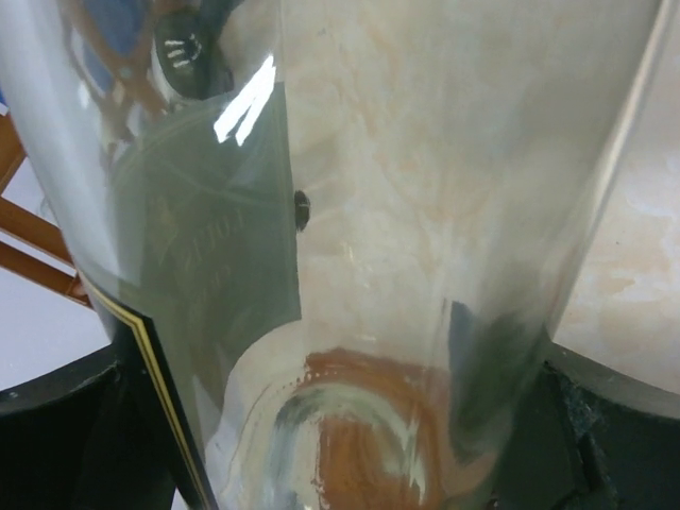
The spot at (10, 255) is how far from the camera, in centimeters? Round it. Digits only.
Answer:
41
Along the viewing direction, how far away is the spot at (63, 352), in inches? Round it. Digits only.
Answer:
22
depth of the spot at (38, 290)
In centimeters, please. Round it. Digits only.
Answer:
55
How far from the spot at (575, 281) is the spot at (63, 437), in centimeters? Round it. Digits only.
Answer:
26
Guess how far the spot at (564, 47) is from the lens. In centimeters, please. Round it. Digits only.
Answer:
22
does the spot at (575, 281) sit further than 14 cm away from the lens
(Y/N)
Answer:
Y
